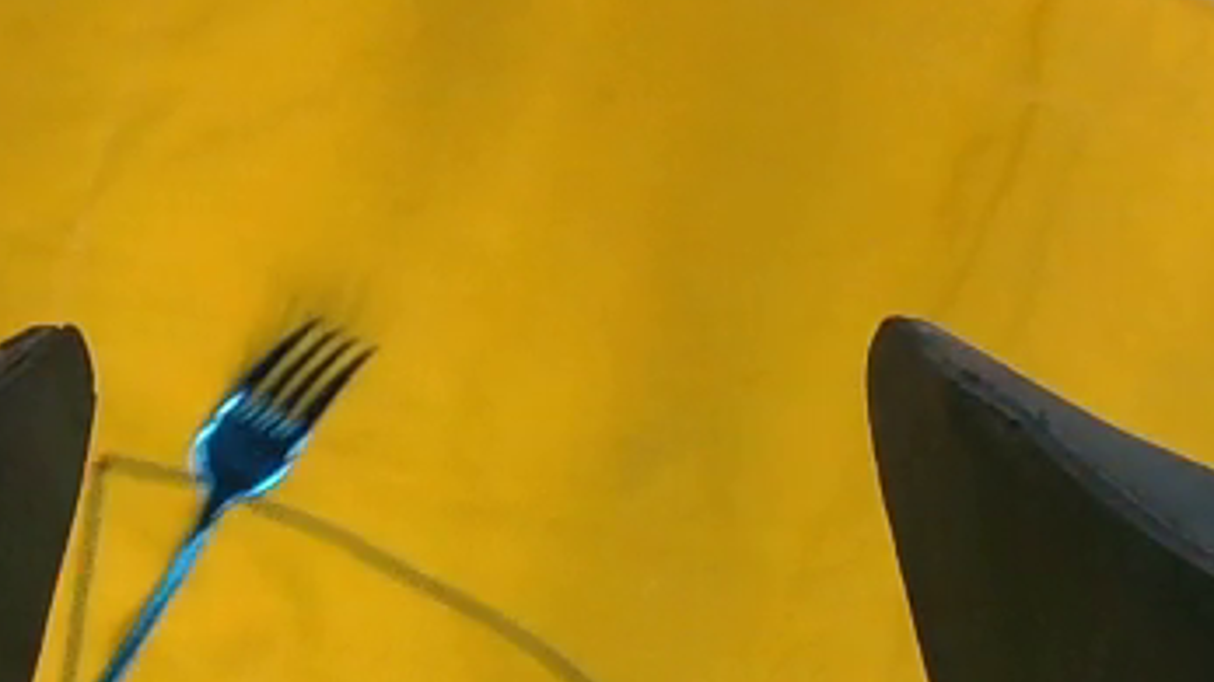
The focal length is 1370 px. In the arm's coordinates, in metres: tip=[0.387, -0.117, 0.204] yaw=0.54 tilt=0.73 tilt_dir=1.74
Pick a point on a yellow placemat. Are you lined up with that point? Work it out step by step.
Yellow placemat: pixel (383, 8)
Where the gripper would land, going straight down: (241, 120)
Offset right in the image ≈ 0.035 m
Offset up in the image ≈ 0.025 m
Image right, in the arm's axes = (cos(yaw), sin(yaw)) = (cos(0.54), sin(0.54)) = (0.858, 0.514)
Image up, in the arm's axes = (-sin(yaw), cos(yaw)) = (-0.514, 0.858)
Move = offset right × image right + offset up × image up = 0.035 × (0.858, 0.514) + 0.025 × (-0.514, 0.858) = (0.017, 0.039) m
Goal = tip + move = (0.387, -0.117) + (0.017, 0.039) = (0.404, -0.078) m
Distance to move = √(0.017² + 0.039²) = 0.043 m
Lined up (within 0.02 m)? 0.043 ≥ 0.02, so no
